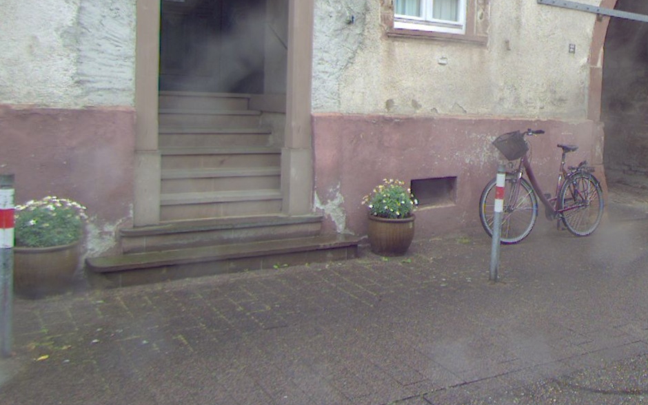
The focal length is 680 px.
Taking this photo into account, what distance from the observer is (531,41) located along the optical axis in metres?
7.37

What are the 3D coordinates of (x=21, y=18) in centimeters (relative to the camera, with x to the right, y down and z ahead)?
(-211, -128, 527)

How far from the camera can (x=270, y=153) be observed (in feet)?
22.9

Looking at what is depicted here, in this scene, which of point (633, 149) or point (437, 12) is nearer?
point (437, 12)

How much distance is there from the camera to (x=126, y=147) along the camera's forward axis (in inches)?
223

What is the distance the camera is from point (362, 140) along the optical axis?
258 inches

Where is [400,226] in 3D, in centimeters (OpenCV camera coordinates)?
(71, 22, 634)

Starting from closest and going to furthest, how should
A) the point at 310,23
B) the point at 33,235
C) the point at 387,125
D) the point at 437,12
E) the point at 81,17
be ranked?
the point at 33,235, the point at 81,17, the point at 310,23, the point at 387,125, the point at 437,12

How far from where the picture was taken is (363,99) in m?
6.53

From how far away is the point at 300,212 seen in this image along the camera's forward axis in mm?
6430

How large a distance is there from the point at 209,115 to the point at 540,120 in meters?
3.61

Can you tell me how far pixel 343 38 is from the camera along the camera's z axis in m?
6.36

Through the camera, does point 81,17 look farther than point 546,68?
No

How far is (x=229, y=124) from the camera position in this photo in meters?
7.12

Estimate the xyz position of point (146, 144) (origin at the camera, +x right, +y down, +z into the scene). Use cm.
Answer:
(-157, -53, 660)

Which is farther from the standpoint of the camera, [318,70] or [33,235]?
[318,70]

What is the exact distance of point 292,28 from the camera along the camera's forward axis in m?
6.17

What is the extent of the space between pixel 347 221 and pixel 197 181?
1392 mm

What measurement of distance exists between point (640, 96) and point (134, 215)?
9.53 meters

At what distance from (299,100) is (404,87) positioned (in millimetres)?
1108

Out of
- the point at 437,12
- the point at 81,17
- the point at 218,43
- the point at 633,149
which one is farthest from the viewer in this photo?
the point at 633,149

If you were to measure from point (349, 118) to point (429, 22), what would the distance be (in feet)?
4.73

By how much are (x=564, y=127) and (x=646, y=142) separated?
16.5 feet
